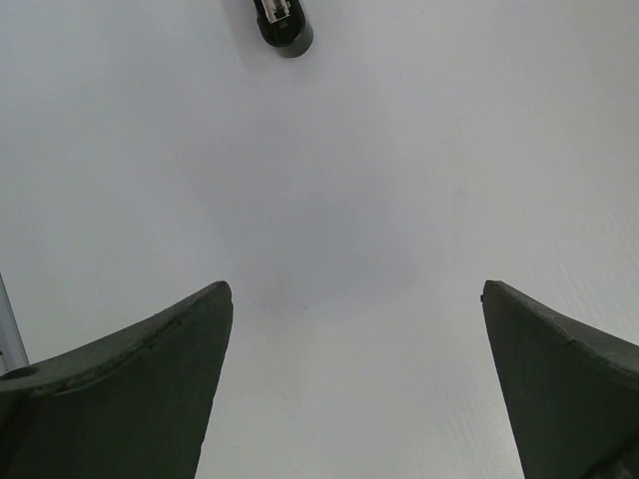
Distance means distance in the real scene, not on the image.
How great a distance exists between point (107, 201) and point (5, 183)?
3.20 inches

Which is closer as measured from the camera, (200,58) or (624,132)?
(624,132)

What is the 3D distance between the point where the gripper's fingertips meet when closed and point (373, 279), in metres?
0.106

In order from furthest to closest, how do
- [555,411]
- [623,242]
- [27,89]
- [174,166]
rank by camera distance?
[27,89] > [174,166] > [623,242] > [555,411]

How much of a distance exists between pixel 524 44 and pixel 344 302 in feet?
0.608

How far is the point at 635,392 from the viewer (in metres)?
0.063

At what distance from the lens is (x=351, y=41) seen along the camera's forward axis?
0.267 meters

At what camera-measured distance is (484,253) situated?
238 millimetres

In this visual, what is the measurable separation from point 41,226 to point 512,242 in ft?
1.010

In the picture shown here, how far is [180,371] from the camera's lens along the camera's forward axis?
11.0 cm

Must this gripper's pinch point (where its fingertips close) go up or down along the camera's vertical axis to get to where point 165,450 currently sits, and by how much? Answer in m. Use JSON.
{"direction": "down", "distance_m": 0.030}

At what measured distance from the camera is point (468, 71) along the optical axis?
24.8 centimetres

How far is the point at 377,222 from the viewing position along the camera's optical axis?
0.836ft

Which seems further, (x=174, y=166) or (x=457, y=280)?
(x=174, y=166)

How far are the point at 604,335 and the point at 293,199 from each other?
202mm

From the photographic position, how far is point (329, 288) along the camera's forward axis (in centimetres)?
25.9

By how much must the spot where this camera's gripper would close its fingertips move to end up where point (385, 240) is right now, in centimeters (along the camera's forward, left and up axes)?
(10.4, -2.6, 1.8)

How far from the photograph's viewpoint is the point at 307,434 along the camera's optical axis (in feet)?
0.840

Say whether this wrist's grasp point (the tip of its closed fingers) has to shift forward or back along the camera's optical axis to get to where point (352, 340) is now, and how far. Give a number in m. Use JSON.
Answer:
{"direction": "forward", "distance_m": 0.105}

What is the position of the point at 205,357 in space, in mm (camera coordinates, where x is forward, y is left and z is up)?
(126, 32, -34)

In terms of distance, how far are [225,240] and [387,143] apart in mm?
118

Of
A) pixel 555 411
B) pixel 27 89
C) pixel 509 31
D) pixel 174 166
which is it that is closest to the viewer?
pixel 555 411

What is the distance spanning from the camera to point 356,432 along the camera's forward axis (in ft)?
0.817

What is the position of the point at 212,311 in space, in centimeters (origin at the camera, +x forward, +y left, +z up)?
(13.2, 3.2, -2.2)

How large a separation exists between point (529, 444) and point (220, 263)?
0.211 meters

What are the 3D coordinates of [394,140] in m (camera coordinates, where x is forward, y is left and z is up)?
(0.256, -0.046, 0.060)

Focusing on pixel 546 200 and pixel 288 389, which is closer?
pixel 546 200
